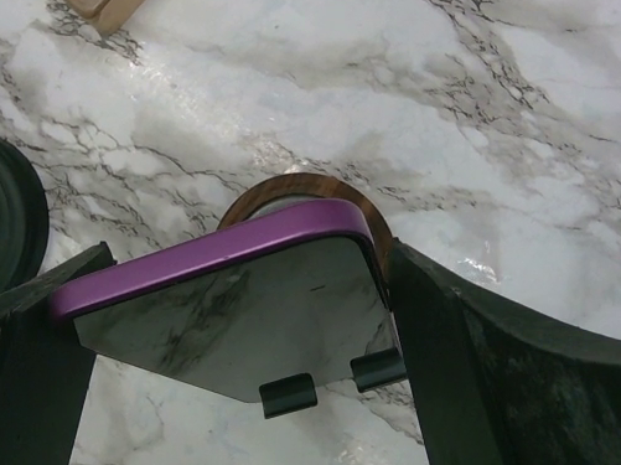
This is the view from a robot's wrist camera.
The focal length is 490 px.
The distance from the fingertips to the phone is 1.5 in.
